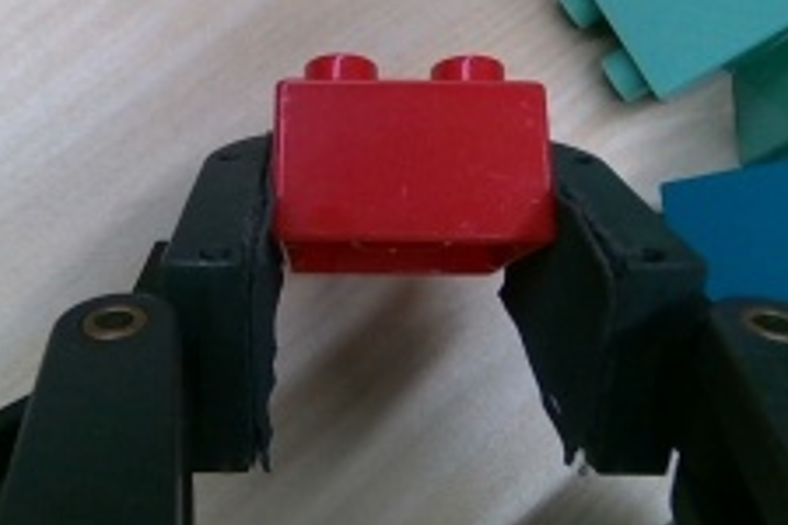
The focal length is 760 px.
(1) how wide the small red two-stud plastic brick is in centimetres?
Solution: 3.2
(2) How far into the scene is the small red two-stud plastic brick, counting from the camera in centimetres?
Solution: 8.7
